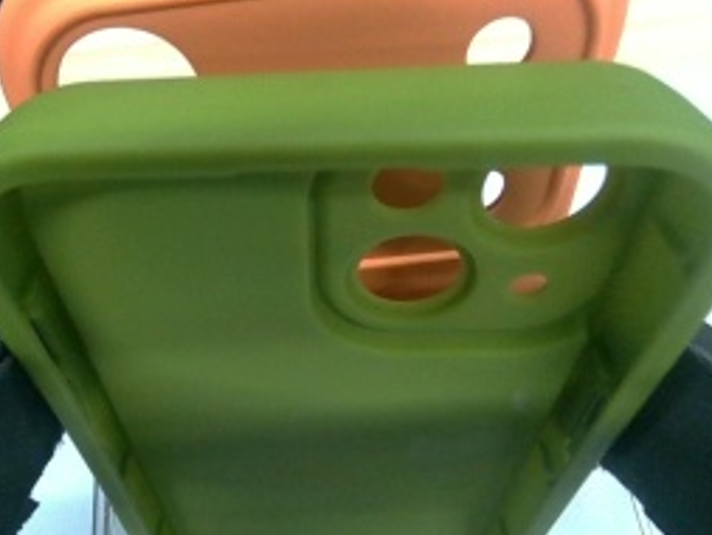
Q: Tell me the distance between the camera and the orange phone case at <302, 1>. Give it in centimetres.
A: About 6.4 cm from the camera.
Q: What's the distance between the surface at <113, 533> and the green phone case at <288, 398>, in centimetres?
A: Somewhere around 13.0 cm.
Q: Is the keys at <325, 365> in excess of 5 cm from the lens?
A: The camera can't see the keys from here.
